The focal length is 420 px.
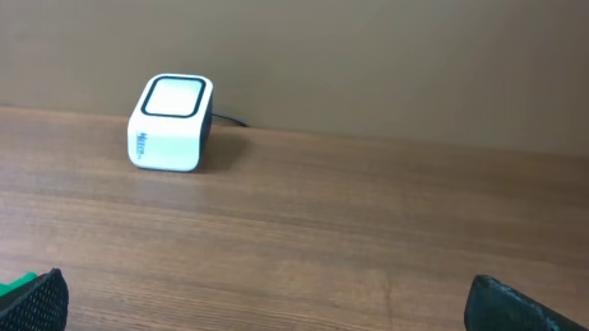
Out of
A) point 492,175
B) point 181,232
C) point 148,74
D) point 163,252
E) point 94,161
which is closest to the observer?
point 163,252

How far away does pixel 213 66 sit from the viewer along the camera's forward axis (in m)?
0.60

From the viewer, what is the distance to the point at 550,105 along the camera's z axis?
596 millimetres

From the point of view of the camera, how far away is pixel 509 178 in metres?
0.55

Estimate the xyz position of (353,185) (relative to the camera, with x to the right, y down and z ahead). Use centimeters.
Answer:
(7.0, 2.3, 50.7)

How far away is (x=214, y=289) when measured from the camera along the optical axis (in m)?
0.34

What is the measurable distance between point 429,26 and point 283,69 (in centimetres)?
20.4

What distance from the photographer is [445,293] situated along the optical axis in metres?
0.36

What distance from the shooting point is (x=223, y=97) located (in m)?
0.62

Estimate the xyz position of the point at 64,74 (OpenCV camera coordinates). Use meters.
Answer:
(-0.361, -0.143, 0.615)

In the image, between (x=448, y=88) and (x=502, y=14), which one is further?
(x=448, y=88)

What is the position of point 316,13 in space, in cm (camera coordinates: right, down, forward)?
(3.0, -20.7, 55.3)

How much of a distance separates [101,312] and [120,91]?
0.41 metres

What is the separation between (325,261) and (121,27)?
444 mm

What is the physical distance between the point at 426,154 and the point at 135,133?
39.3 centimetres

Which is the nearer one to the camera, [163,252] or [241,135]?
[163,252]

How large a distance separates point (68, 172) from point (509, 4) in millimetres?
592

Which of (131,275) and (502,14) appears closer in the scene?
(131,275)

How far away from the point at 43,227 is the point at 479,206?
1.532 feet

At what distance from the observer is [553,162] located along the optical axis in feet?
1.99

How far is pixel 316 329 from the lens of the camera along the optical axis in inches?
12.56

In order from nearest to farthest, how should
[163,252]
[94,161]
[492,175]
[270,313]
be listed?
1. [270,313]
2. [163,252]
3. [94,161]
4. [492,175]

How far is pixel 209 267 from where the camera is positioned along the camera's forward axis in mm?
364
